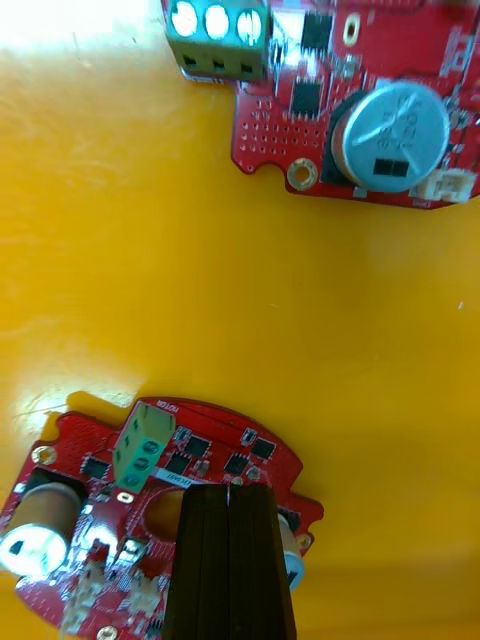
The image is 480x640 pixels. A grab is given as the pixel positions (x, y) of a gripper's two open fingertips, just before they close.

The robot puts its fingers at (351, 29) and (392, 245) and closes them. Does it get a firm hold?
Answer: Yes

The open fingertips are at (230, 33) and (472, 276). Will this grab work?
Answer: No

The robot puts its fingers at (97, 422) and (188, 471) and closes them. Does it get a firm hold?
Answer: Yes

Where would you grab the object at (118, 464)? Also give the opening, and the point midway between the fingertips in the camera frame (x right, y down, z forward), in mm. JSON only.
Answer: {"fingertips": [[88, 417], [199, 472]], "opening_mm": 32, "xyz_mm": [-22, 35, 101]}

